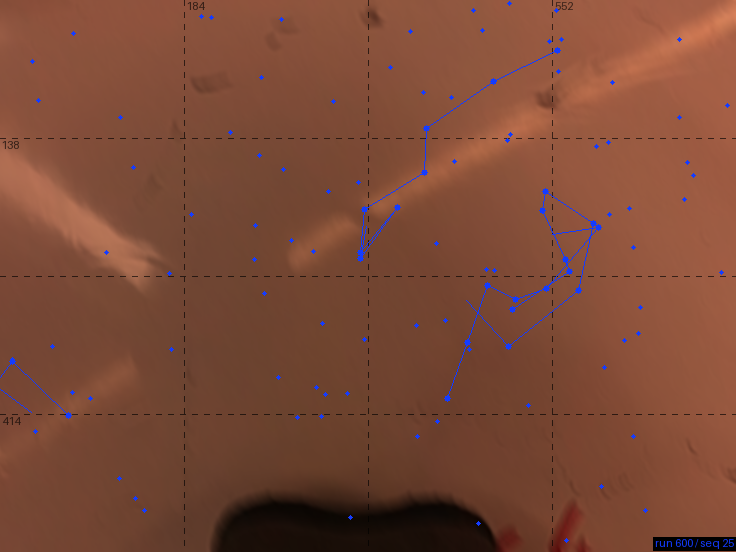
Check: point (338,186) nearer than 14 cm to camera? Yep
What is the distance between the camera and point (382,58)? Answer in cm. 9.5
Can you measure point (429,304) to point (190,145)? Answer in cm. 4.3
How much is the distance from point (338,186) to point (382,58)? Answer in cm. 2.1
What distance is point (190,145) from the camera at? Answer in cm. 9.0
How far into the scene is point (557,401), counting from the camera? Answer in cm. 10.4
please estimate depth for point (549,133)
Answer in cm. 10.1
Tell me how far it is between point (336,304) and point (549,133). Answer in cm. 4.5
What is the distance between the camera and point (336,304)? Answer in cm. 9.5
